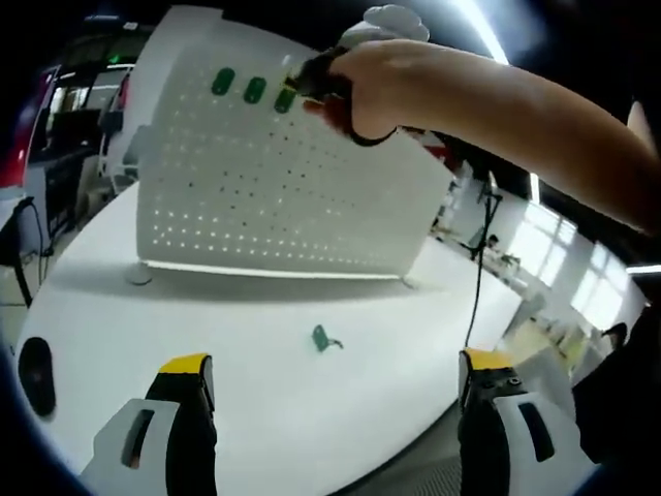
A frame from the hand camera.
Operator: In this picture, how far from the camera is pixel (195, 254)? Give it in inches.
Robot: 13 inches
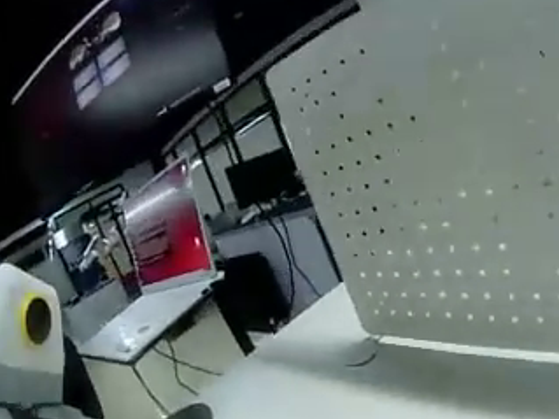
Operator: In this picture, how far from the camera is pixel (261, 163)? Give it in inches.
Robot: 120 inches
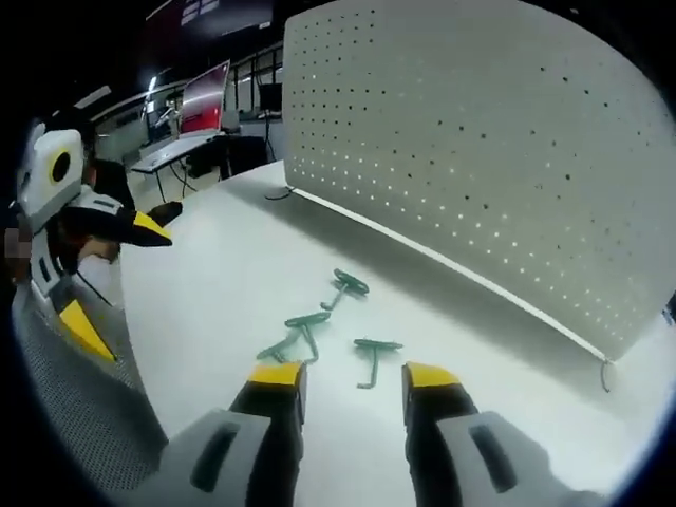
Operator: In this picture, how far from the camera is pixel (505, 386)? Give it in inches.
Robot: 6 inches
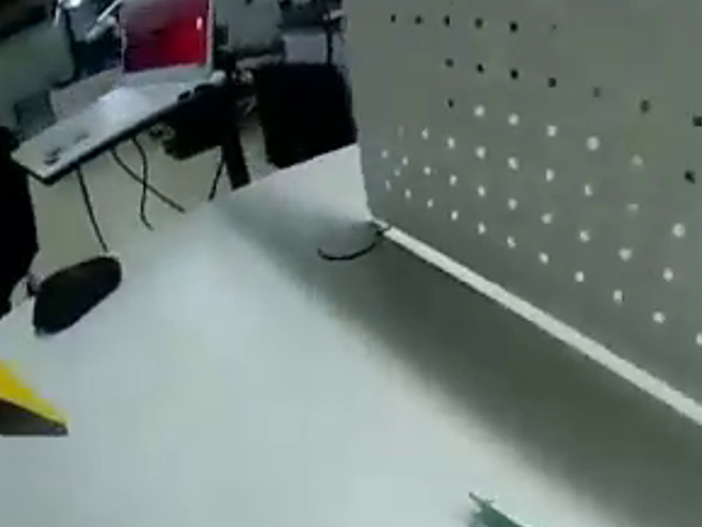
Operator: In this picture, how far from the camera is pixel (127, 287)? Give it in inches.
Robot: 18 inches
